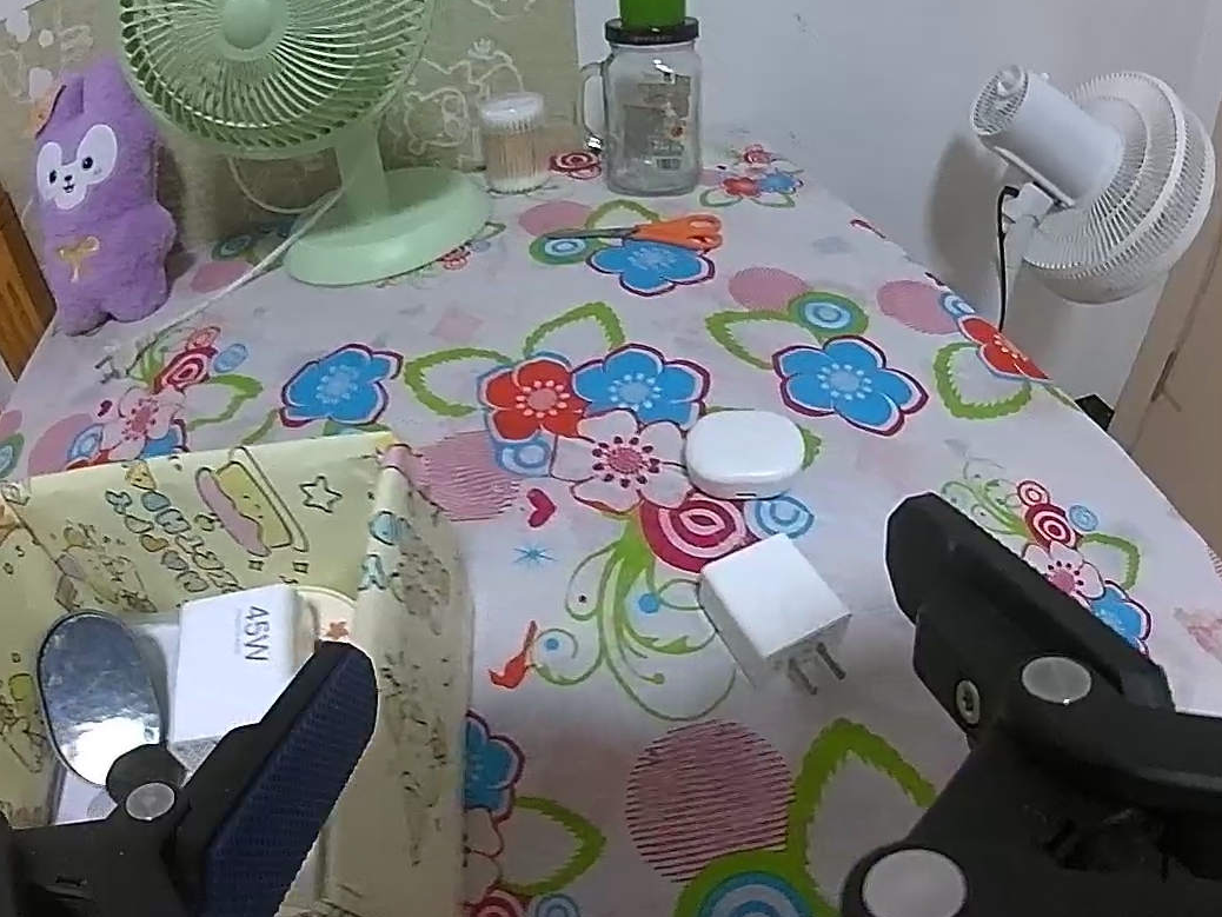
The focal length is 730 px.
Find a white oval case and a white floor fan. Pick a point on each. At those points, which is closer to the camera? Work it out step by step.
White oval case: at (744, 451), depth ~ 32.4 cm
White floor fan: at (1095, 174), depth ~ 63.4 cm
Compare the depths: 32.4 < 63.4
Closer: white oval case
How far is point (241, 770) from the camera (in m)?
0.075
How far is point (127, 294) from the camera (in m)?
0.456
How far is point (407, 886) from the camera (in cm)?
14.5
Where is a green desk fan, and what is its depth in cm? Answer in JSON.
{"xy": [283, 33], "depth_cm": 31.8}
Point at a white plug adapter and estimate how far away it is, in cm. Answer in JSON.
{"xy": [777, 610], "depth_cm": 25.4}
